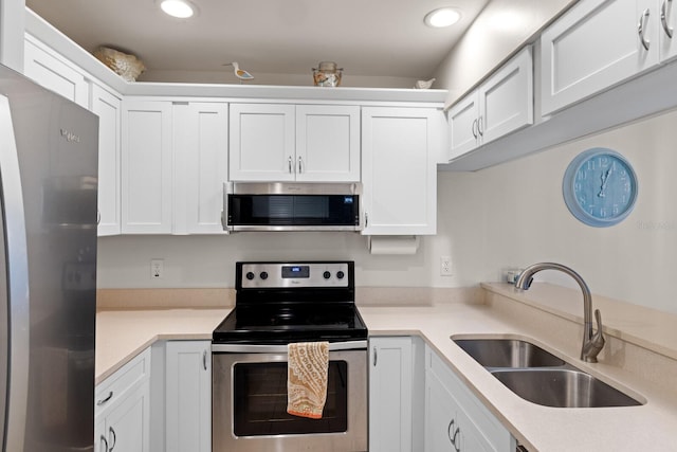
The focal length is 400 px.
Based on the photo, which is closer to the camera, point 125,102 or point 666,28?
point 666,28

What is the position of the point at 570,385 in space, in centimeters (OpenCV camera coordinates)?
(85, 58, 147)

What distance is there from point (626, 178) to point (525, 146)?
0.82 metres

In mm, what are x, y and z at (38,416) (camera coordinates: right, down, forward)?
(-565, 359, 757)

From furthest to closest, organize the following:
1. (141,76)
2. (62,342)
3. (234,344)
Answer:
(141,76), (234,344), (62,342)

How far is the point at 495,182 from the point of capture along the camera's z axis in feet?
8.55

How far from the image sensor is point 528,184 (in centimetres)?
256

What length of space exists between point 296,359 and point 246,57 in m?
1.72

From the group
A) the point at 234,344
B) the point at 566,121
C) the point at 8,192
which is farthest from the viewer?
the point at 234,344

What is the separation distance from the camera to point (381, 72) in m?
2.59

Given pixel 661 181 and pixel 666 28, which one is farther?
pixel 661 181

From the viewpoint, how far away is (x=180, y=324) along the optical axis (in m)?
2.10

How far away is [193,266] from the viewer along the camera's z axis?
2.53 m

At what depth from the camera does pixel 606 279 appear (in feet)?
7.73

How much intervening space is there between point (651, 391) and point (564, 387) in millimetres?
280

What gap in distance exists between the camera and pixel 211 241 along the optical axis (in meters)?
2.53

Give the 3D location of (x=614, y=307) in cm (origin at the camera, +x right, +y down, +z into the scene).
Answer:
(128, 38, 187)

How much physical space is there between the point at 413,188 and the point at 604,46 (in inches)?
52.0

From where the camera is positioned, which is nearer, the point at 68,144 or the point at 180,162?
the point at 68,144

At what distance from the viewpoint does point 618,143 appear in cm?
223

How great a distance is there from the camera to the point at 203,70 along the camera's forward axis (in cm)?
257

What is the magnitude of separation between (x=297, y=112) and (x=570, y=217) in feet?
5.86

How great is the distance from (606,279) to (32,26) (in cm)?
304
